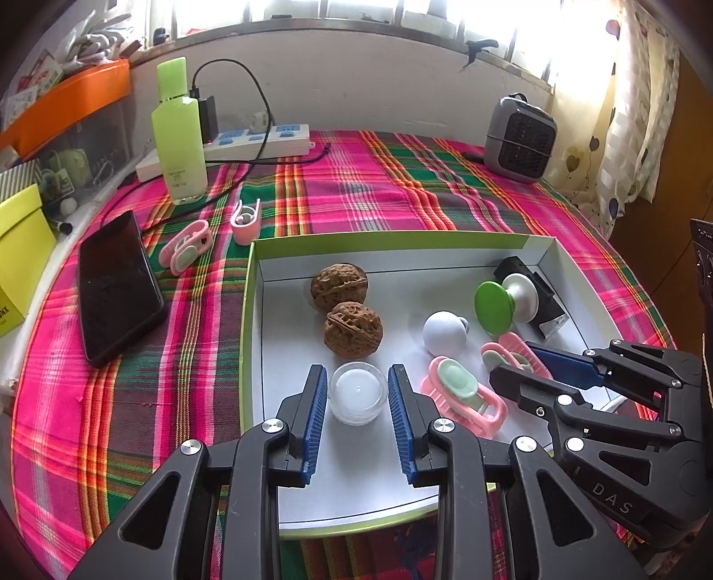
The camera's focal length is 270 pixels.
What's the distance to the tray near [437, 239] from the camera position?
Roughly 17.3 centimeters from the viewpoint.
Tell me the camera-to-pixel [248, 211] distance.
I'd estimate 20.8 centimeters.
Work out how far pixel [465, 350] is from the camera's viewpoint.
Close to 15.6 centimeters.
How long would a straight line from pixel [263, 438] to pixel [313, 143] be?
Around 37.8 centimeters, point to point.
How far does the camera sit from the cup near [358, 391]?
11.6 centimeters or so.
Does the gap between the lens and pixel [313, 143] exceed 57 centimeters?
no
